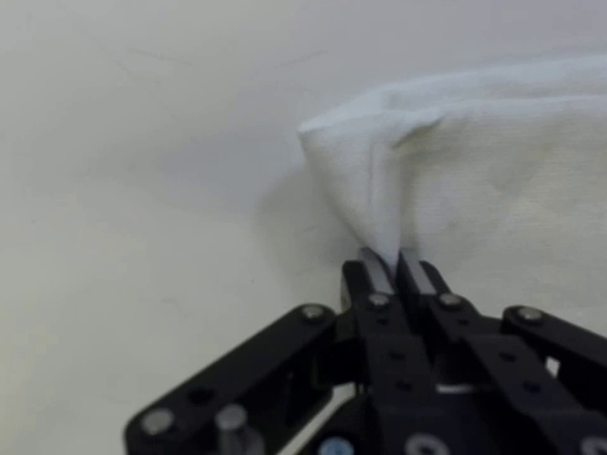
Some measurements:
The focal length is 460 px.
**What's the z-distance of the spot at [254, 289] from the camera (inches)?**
7 in

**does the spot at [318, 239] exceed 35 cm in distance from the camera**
no

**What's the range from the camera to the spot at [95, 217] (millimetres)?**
174 mm

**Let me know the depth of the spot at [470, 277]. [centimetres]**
17 cm

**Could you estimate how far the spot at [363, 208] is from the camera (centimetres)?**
16 cm

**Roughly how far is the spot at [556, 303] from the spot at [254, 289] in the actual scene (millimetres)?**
110 mm

